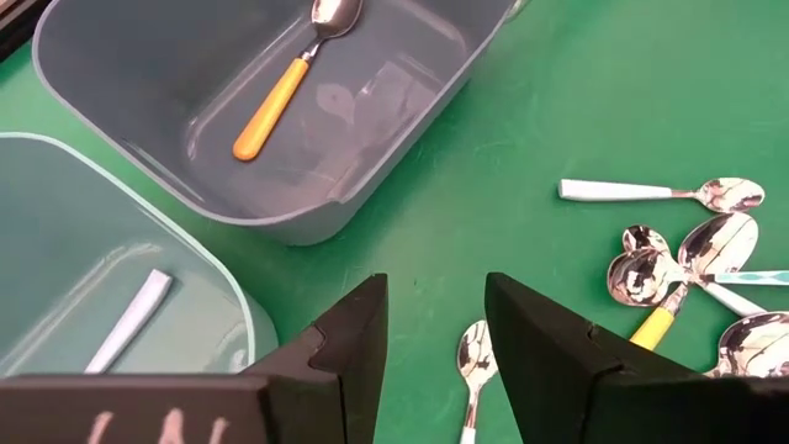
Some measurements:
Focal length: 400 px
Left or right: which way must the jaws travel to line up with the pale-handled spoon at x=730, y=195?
right

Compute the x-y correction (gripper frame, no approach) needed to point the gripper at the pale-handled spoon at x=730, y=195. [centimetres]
24.6cm to the right, 2.7cm down

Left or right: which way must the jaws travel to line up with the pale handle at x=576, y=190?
right

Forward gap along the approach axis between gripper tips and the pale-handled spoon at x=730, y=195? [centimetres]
19.9cm

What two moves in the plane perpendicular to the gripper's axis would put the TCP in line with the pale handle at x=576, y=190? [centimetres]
12.5cm to the right, 2.3cm down

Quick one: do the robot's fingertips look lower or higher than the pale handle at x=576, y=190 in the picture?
lower

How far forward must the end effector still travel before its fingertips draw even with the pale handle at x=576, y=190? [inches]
7.8in

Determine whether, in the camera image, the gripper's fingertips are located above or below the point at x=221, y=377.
above

